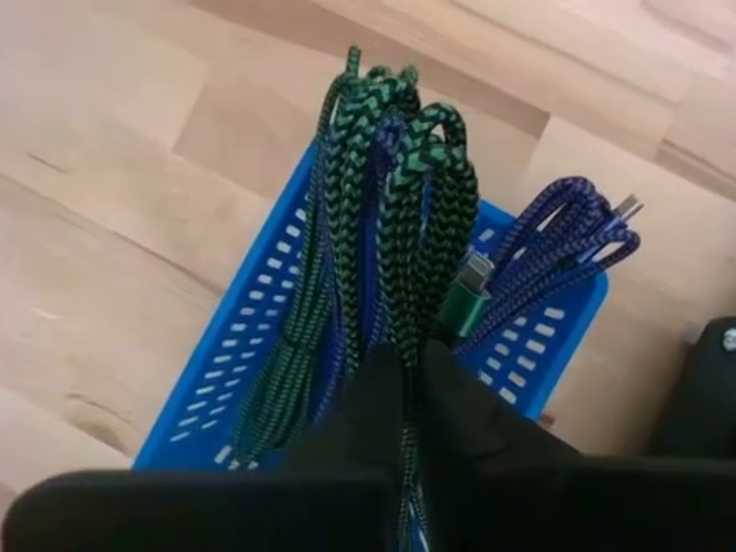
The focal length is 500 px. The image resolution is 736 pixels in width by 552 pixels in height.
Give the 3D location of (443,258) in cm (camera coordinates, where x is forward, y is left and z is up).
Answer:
(9.9, -1.5, 0.3)

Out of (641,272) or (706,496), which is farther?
(641,272)

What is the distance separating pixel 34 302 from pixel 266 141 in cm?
13.6

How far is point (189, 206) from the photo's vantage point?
0.232 meters

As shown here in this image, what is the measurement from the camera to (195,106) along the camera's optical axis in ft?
0.764

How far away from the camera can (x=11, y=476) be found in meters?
0.232

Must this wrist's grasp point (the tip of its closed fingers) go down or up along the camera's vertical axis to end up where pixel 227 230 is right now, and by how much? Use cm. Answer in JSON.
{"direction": "up", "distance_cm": 4.0}

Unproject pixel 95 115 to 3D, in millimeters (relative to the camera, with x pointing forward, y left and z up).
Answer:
(234, 131, 77)

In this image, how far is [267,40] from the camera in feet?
0.763

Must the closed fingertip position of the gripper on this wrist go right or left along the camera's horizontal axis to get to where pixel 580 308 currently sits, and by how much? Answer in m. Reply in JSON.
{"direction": "right", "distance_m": 0.064}

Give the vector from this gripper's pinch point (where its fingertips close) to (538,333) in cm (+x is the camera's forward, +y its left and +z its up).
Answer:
(7.0, -5.4, -0.1)

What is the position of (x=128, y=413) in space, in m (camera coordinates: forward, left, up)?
(0.231, 0.114, -0.065)

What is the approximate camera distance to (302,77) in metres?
0.232

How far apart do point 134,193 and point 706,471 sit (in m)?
0.245

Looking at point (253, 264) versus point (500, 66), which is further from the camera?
point (500, 66)

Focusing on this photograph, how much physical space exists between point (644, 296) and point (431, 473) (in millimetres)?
187

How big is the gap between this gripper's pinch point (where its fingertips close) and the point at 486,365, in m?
0.092

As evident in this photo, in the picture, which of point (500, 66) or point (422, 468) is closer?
point (422, 468)

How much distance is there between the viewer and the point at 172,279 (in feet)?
0.760

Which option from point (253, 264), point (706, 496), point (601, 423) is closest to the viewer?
point (706, 496)

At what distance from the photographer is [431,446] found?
80 millimetres

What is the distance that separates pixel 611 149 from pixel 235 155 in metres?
0.173

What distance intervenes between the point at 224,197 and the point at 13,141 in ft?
0.357

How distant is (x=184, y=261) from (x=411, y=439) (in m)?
0.174

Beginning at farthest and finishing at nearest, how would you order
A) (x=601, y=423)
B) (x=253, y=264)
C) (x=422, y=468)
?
(x=601, y=423), (x=253, y=264), (x=422, y=468)

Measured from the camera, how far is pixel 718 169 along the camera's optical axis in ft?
0.743

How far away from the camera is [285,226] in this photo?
0.174 meters
